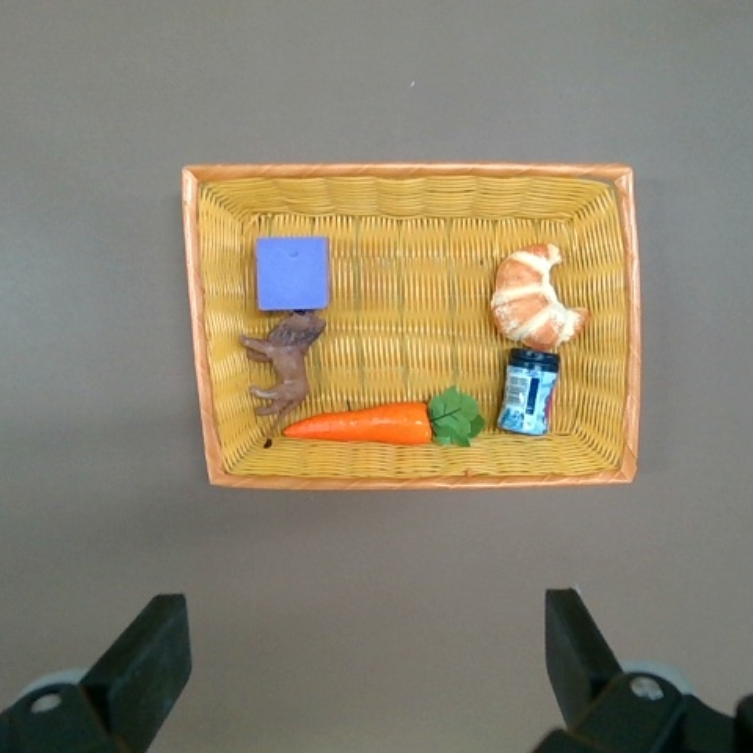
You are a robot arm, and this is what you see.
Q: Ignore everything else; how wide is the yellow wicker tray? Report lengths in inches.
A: around 15.6 inches
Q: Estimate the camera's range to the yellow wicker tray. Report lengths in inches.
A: around 20.9 inches
